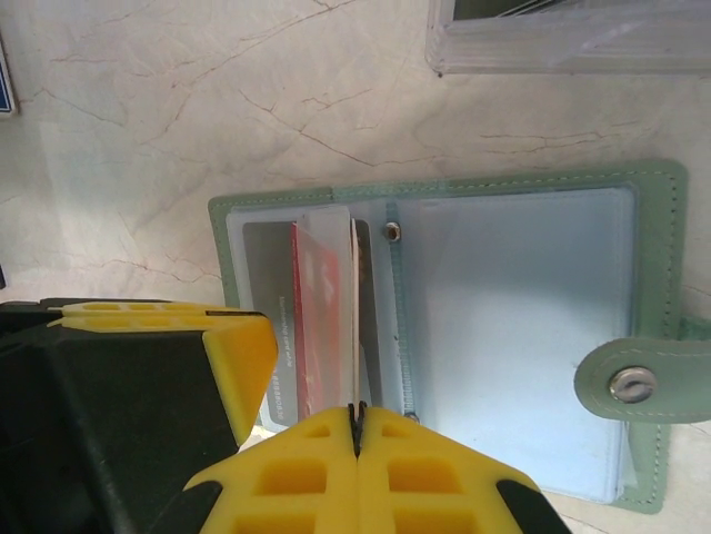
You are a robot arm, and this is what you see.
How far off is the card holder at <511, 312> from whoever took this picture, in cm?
~13.6 centimeters
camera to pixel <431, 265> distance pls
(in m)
~0.145 meters
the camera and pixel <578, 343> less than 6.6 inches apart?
Yes
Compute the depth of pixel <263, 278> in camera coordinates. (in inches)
~7.2 inches
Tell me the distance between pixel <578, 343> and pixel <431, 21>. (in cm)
~10.4 centimeters
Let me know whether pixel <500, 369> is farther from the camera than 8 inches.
No
